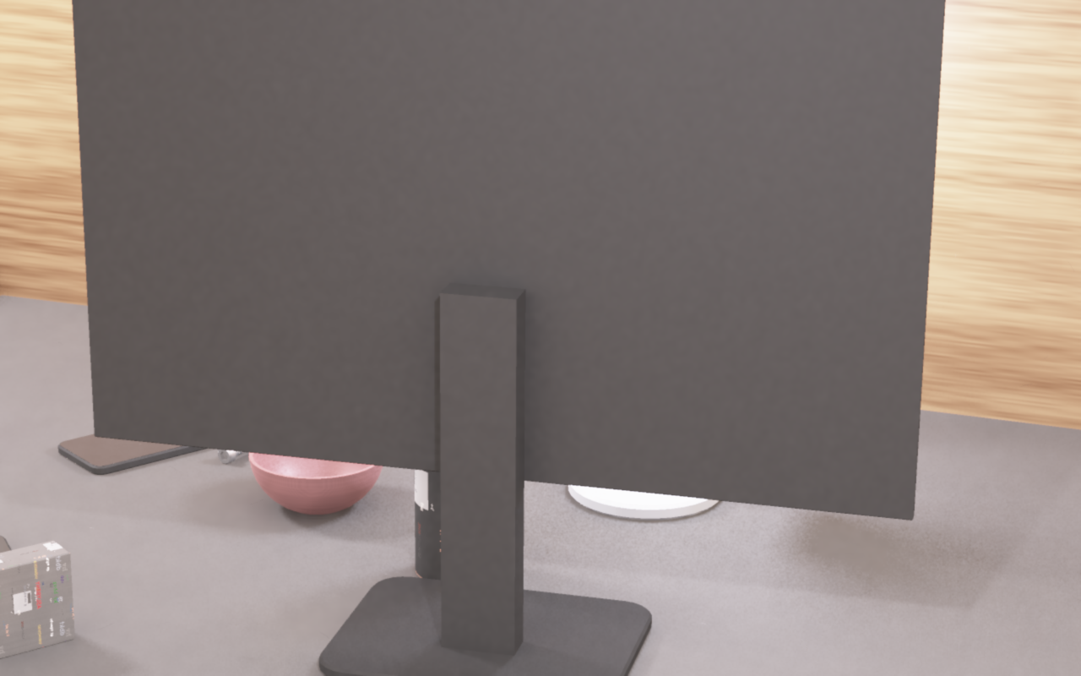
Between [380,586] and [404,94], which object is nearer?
[404,94]

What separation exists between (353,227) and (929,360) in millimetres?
745

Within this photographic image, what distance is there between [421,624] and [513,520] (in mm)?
136

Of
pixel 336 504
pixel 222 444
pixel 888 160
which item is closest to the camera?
pixel 888 160

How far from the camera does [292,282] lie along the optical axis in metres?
1.78

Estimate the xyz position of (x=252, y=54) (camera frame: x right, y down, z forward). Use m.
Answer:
(-0.200, -0.197, 1.729)

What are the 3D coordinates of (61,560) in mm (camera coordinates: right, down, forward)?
(-349, 162, 1812)

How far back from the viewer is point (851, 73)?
163.0 cm

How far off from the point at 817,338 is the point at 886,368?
5.1cm

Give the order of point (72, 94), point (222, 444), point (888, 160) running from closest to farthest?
1. point (888, 160)
2. point (222, 444)
3. point (72, 94)

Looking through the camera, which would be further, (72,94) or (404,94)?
(72,94)

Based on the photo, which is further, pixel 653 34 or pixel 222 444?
pixel 222 444

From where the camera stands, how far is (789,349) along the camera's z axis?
1700 mm

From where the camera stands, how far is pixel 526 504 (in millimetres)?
2093

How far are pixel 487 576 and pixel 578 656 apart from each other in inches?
3.52

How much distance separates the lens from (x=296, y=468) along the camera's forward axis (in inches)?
83.45

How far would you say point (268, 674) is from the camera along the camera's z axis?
5.858ft

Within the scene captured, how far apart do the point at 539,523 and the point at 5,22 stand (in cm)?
86.1

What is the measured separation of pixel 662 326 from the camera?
67.62 inches

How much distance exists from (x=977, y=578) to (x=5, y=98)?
1.16m

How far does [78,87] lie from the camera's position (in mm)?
1770

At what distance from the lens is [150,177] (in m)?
1.78

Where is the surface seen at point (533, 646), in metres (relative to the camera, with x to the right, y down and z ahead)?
(-0.005, 0.224, 1.811)
